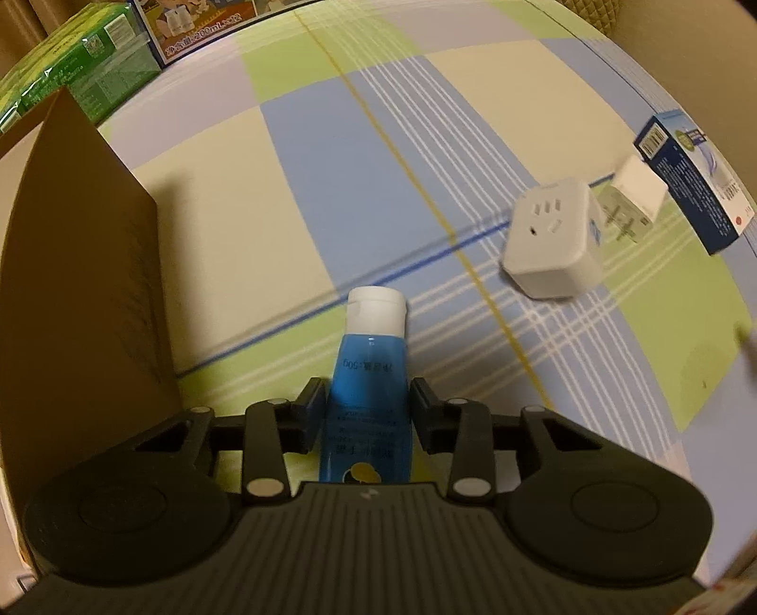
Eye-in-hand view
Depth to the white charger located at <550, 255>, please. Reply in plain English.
It's about 14.7cm away.
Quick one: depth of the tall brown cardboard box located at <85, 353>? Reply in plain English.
Its depth is about 9.9cm.
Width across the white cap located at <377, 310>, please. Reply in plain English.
My estimate is 2.6cm.
